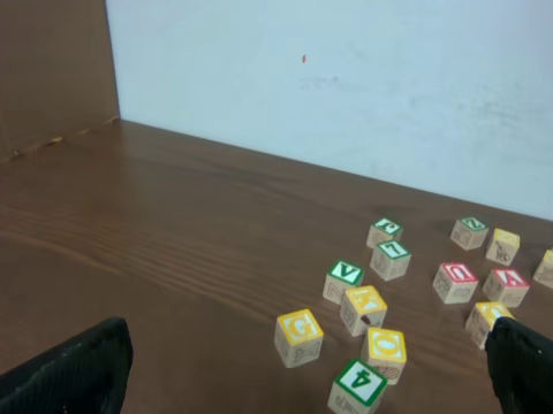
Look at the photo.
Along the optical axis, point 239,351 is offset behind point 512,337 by twenty-three centimetres.
